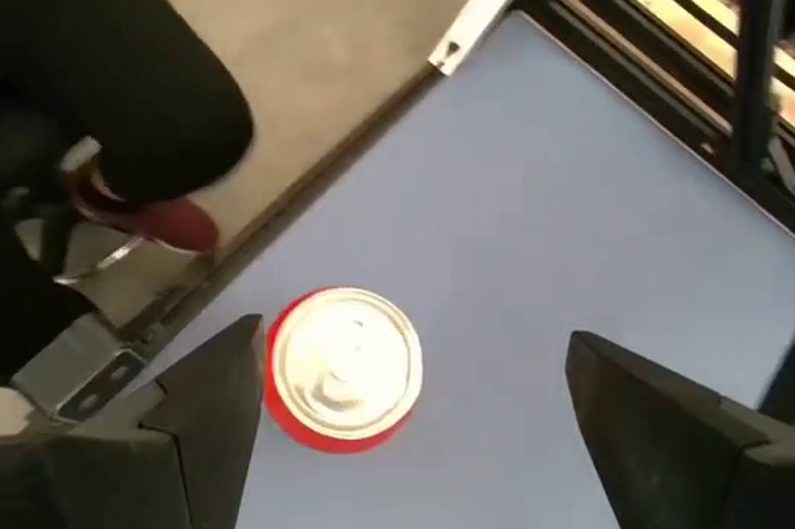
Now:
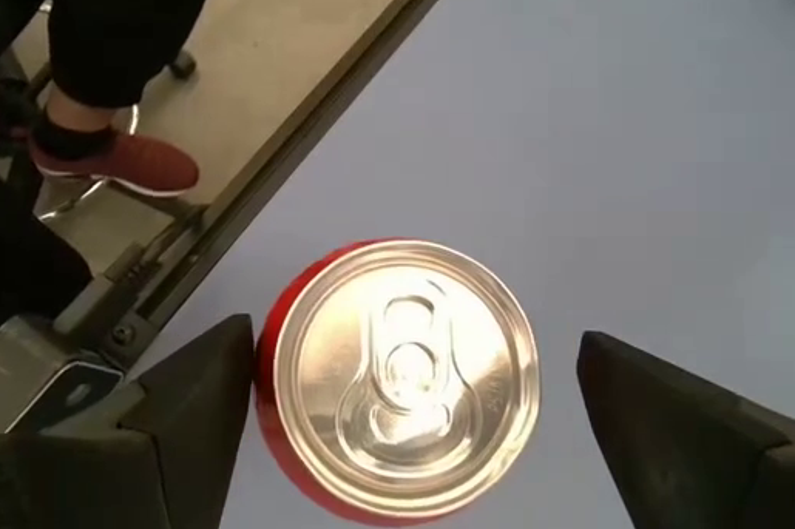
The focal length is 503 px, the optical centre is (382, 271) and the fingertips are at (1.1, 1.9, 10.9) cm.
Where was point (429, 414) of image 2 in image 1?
[360, 382]
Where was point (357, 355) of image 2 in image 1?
[318, 355]
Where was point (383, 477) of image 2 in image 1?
[331, 421]
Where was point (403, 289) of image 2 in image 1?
[352, 320]
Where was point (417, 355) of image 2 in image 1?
[353, 351]
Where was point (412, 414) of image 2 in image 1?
[349, 383]
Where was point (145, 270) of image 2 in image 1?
[170, 292]
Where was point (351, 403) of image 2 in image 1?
[314, 380]
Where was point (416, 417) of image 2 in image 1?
[351, 385]
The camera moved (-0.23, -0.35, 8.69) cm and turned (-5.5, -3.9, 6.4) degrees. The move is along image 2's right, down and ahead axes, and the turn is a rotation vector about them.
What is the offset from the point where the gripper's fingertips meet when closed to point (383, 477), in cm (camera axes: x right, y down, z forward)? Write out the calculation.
Match in image 1: (331, 421)
Lens distortion: small
With the camera's turn undone = (331, 421) rotated by (5.5, 3.9, -6.4) degrees = (380, 372)
Shift in y = 372 - 477 = -105 px
Pixels from centre = 372 - 271 = 101 px
Depth = (focal length · move down - pixels from centre · move ahead) / shift = (503 · (-0.35) - 101 · 8.69) / (-105) = (-176.05 - 877.69) / (-105) = -1053.74 / (-105) = 10.0 cm
Right of the camera = (x - centre x) · depth / focal length = (383 - 382) · 10.0 / 503 = 0.0 cm
Down from the camera = (y - centre y) · depth / focal length = (477 - 271) · 10.0 / 503 = 4.1 cm
From the fingertips = (right, down, depth) - fingertips = (0.0, 4.1, 10.0) - (1.1, 1.9, 10.9) = (-1.1, 2.2, -0.9) cm
If I closed now, would that point be between the fingertips? no
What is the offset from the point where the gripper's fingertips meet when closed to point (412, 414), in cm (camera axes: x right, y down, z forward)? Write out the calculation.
Match in image 1: (349, 383)
Lens distortion: small
With the camera's turn undone = (349, 383) rotated by (5.5, 3.9, -6.4) degrees = (393, 334)
Shift in y = 334 - 414 = -80 px
Pixels from centre = 334 - 271 = 63 px
Depth = (focal length · move down - pixels from centre · move ahead) / shift = (503 · (-0.35) - 63 · 8.69) / (-80) = (-176.05 - 547.47) / (-80) = -723.52 / (-80) = 9.0 cm
Right of the camera = (x - centre x) · depth / focal length = (412 - 382) · 9.0 / 503 = 0.5 cm
Down from the camera = (y - centre y) · depth / focal length = (414 - 271) · 9.0 / 503 = 2.6 cm
From the fingertips = (right, down, depth) - fingertips = (0.5, 2.6, 9.0) - (1.1, 1.9, 10.9) = (-0.6, 0.7, -1.9) cm
If I closed now, would that point be between the fingertips? yes
